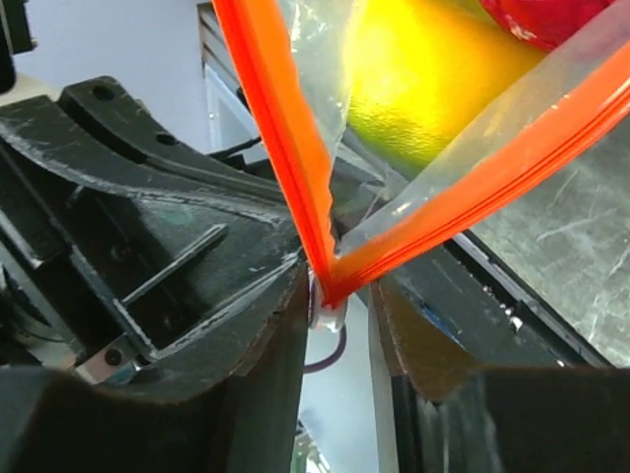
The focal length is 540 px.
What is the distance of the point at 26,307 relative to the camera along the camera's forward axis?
0.746 feet

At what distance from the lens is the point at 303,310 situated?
0.139 meters

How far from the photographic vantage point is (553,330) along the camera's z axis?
286mm

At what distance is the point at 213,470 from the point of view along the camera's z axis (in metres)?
0.065

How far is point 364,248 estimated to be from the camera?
12.9 cm

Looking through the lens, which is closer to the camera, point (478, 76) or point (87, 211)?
point (478, 76)

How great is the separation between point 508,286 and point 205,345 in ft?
0.832

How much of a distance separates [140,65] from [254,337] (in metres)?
0.605

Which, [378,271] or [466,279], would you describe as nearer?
[378,271]

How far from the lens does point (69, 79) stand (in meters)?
0.598

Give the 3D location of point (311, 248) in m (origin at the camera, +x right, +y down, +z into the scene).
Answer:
(-0.001, 0.003, 0.131)

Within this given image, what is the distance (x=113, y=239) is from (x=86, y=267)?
0.012 m

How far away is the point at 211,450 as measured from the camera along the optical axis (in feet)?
0.209

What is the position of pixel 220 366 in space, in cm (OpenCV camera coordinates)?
(-1.4, 1.9, 8.1)

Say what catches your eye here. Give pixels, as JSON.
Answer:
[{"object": "tiny white slider", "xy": [327, 321]}, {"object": "thin orange-red zipper", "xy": [250, 64]}]

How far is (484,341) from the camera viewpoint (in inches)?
13.34

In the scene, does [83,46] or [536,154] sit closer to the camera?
[536,154]

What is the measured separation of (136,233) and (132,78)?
0.507 m
